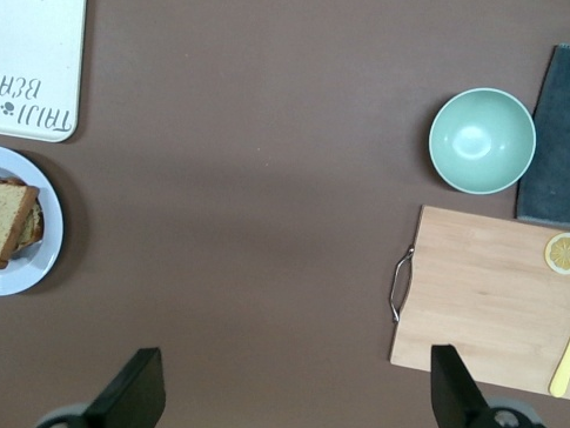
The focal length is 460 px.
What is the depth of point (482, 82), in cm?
61.0
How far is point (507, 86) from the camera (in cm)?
60.8
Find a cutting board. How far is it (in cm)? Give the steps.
Location: (485, 296)
Edges: (506, 386), (539, 226)
Size in the image = sqrt((539 - 506)^2 + (386 - 226)^2) = 163 px
True size ≈ 23.5 cm
Depth = focal length * true size / size in the image = 460 * 23.5 / 163 = 66.3 cm
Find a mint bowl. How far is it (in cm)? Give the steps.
Location: (483, 135)
Edges: (429, 141), (535, 141)
Size in the image = 535 - 429 = 106 px
True size ≈ 13.1 cm
Depth = focal length * true size / size in the image = 460 * 13.1 / 106 = 56.8 cm
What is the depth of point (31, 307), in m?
0.691
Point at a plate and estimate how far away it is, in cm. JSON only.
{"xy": [34, 261], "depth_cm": 65.2}
